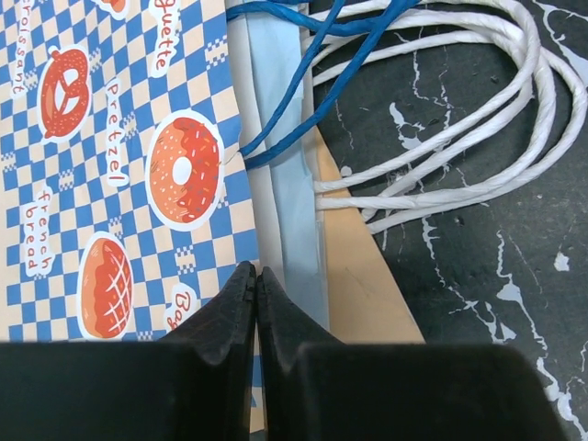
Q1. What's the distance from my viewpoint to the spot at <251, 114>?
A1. Its depth is about 0.172 meters.

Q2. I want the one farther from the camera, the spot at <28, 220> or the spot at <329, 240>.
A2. Farther: the spot at <28, 220>

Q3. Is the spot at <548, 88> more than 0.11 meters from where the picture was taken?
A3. yes

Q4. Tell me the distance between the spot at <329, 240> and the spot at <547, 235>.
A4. roughly 0.084 meters

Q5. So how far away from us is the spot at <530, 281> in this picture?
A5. About 0.159 meters.

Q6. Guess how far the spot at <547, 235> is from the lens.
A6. 0.158 meters.

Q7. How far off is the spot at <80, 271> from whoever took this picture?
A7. Somewhere near 0.203 meters.

